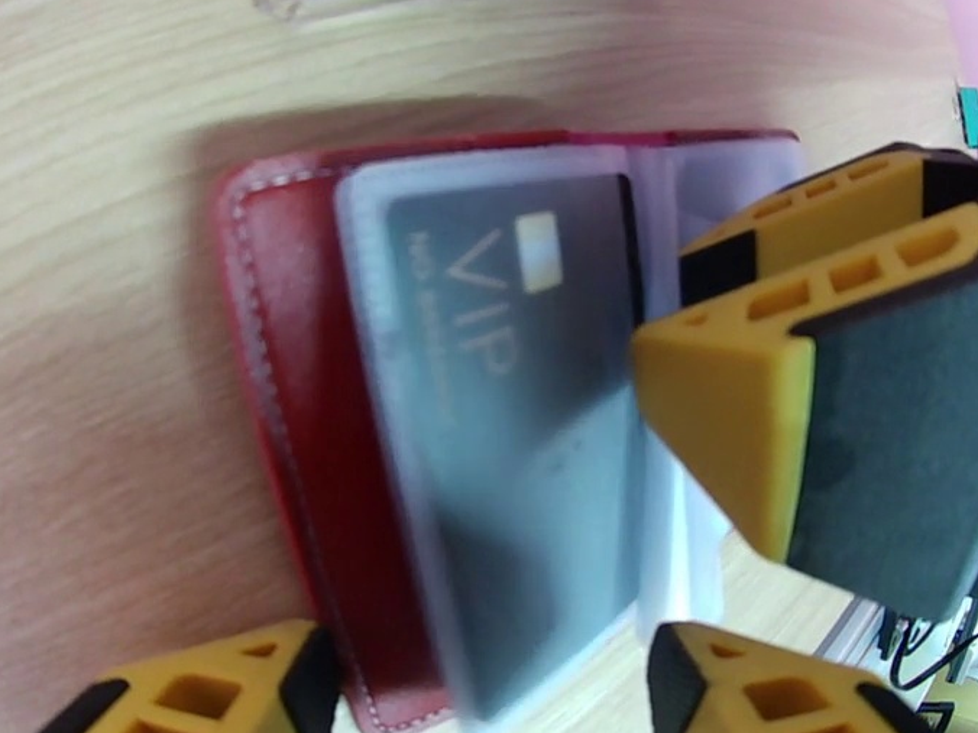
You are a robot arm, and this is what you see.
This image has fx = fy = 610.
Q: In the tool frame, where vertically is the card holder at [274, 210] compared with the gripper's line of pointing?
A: It's 6.6cm up.
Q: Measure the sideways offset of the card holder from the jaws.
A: My estimate is 3.0cm to the left.
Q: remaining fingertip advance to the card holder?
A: Approximately 1.9cm.
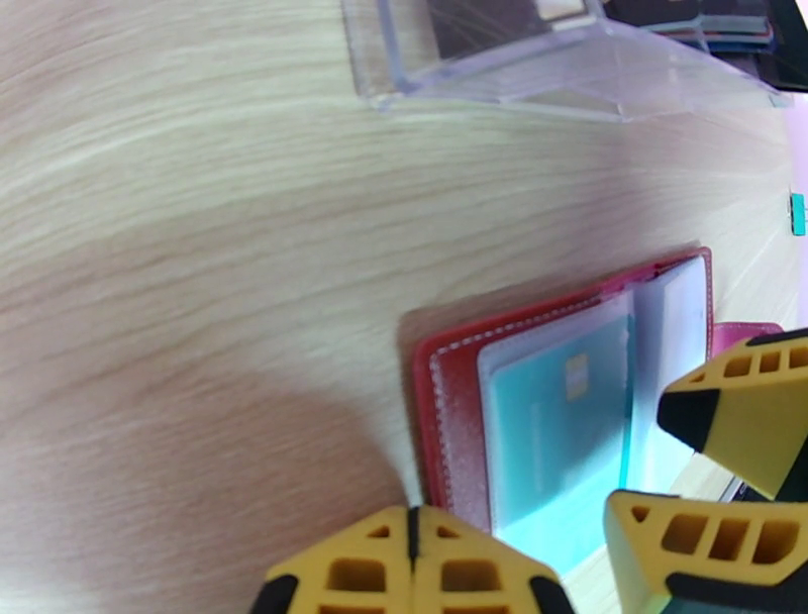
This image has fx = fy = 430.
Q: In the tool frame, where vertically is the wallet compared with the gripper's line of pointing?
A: It's 2.2cm up.
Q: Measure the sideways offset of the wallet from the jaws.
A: My estimate is 2.9cm to the right.
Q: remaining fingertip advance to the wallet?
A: Approximately 2.0cm.
